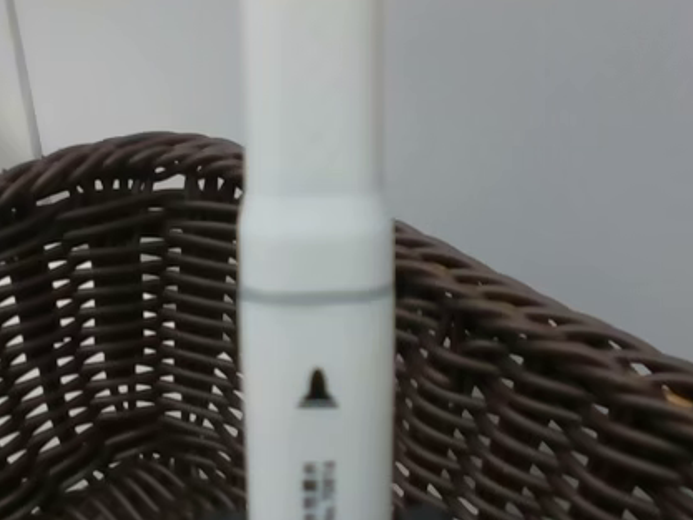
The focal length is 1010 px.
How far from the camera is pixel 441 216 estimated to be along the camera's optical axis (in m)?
0.384

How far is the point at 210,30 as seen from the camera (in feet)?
1.405

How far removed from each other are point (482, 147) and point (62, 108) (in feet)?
0.865

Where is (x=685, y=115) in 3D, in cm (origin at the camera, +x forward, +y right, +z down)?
(30.7, 9.9, -4.2)

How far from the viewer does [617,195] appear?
33.2 centimetres

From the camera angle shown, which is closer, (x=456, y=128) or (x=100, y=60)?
(x=456, y=128)

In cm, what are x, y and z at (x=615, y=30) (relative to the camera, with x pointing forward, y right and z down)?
(31.3, 8.0, -6.8)

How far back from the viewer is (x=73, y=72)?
1.677ft

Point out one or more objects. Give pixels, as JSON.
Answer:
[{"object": "deep dark olive-brown wicker basket", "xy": [9, 452]}]

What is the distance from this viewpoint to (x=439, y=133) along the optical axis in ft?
1.220

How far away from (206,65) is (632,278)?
20.4cm

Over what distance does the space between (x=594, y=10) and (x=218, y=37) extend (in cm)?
17.0

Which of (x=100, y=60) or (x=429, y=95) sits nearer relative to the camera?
(x=429, y=95)

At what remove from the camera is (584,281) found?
0.351m

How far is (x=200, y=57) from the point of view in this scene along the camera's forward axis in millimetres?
439

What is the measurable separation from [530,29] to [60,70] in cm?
27.9

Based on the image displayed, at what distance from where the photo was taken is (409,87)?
0.374m
